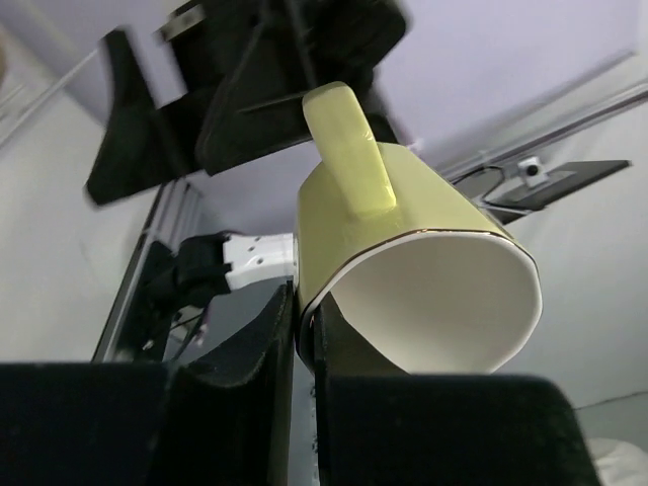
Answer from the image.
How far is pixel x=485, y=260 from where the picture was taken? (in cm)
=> around 14.4 cm
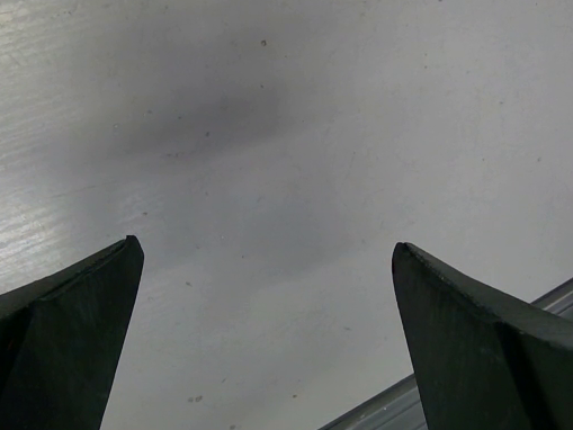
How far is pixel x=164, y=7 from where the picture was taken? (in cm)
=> around 20.7 cm
